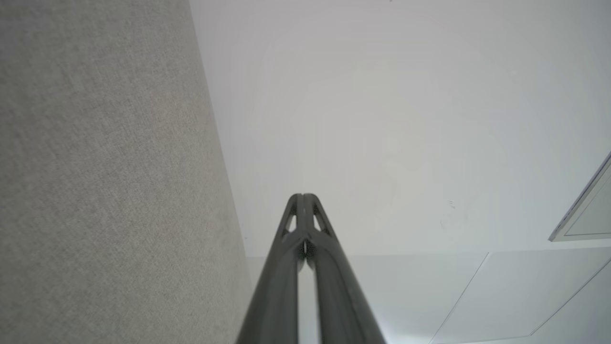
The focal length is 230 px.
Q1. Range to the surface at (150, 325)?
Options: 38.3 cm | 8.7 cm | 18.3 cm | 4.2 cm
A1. 18.3 cm

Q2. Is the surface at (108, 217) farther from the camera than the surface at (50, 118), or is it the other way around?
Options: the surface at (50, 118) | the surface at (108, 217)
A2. the surface at (108, 217)

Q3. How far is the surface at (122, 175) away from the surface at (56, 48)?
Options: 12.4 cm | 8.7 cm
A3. 8.7 cm

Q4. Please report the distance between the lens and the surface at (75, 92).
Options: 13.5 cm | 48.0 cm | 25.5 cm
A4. 13.5 cm

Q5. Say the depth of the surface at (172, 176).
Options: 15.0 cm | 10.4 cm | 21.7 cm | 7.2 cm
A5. 21.7 cm

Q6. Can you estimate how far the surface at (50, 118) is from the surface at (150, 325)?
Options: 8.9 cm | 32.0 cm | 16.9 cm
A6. 16.9 cm

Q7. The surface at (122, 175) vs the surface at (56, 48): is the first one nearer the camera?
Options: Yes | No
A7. No

